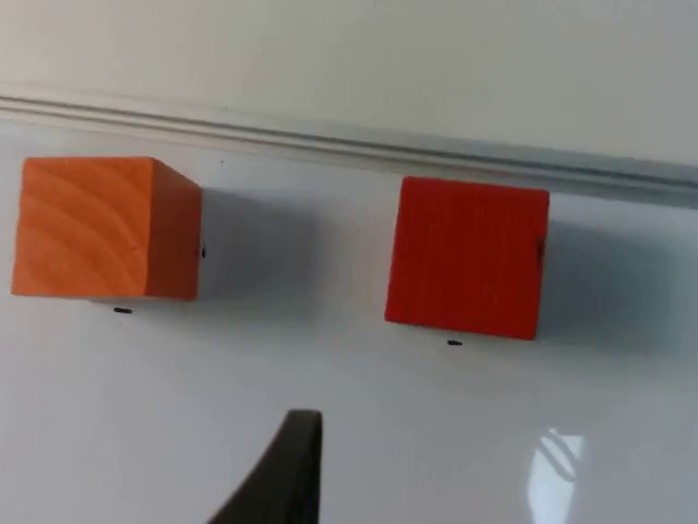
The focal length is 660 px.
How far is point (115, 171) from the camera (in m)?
0.221
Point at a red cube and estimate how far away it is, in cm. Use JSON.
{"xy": [469, 257], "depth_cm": 20.3}
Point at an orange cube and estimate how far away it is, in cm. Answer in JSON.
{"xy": [104, 228], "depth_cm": 21.9}
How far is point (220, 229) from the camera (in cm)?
27.0
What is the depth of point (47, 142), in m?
0.284
